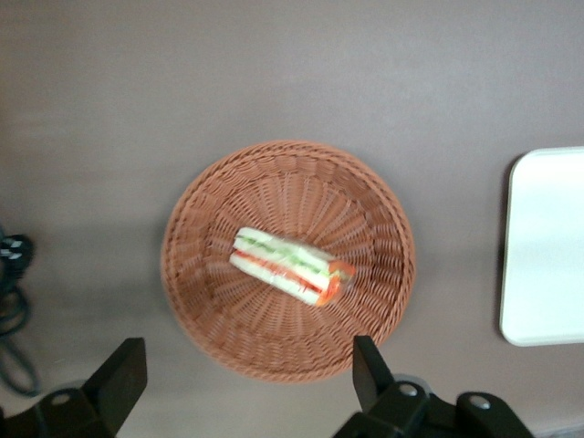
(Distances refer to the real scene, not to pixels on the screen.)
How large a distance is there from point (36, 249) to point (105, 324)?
0.429ft

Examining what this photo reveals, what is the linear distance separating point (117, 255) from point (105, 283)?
4.3cm

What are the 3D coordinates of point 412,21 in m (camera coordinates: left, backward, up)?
(-0.138, -0.410, 0.236)

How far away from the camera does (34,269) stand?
0.461m

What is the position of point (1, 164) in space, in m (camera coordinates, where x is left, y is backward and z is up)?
(0.360, -0.433, 0.073)

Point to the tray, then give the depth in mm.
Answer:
(547, 246), 467 mm

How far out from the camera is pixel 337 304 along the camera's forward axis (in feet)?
1.512

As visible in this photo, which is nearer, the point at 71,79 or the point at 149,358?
the point at 71,79

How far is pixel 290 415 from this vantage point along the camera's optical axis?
1.690 feet

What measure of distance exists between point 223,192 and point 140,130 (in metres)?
0.129

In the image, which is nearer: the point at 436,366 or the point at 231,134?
the point at 231,134

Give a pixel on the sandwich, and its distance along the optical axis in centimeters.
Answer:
(290, 265), 36.6 centimeters

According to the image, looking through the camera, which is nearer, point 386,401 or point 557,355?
point 386,401

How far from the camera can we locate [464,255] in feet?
1.544

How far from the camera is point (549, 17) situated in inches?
16.25

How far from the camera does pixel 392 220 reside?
40.4 cm

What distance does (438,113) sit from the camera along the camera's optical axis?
0.432 metres

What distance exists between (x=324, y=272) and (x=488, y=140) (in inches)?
10.94

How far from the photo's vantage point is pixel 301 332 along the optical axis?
471 millimetres
